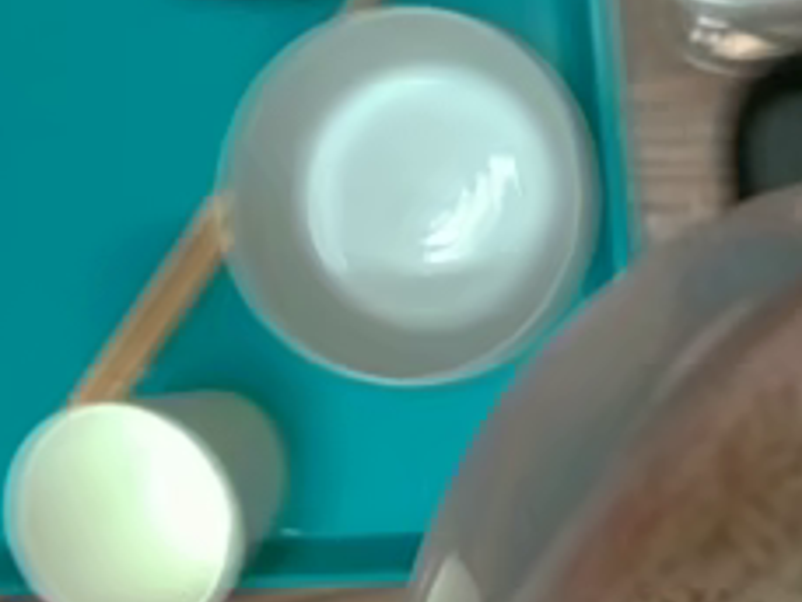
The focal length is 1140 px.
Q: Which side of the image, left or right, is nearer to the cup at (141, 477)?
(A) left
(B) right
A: (A) left
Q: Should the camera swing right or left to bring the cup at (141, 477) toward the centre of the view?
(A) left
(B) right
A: (A) left
